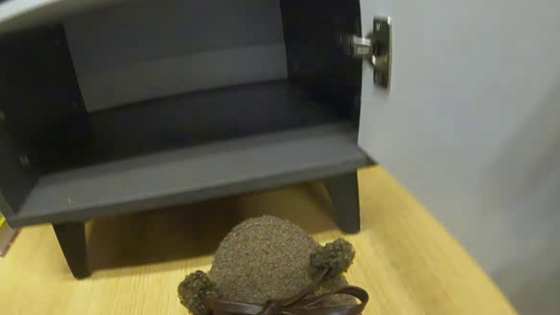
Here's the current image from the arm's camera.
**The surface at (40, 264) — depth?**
Maybe 10.9 in.

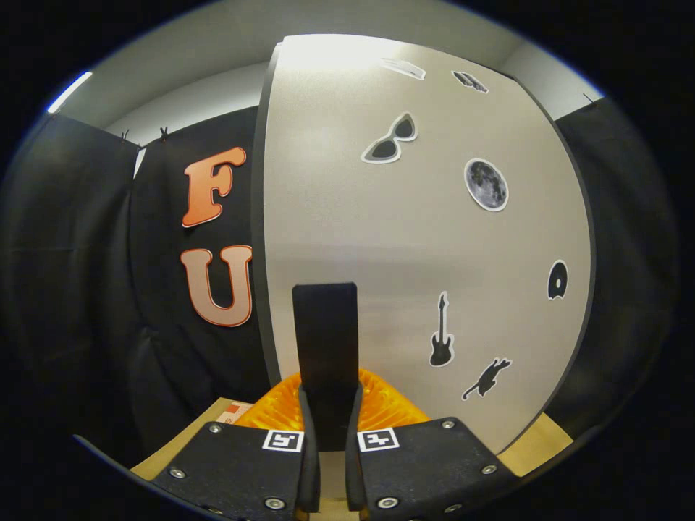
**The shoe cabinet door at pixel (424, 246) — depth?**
Maybe 5.6 in.

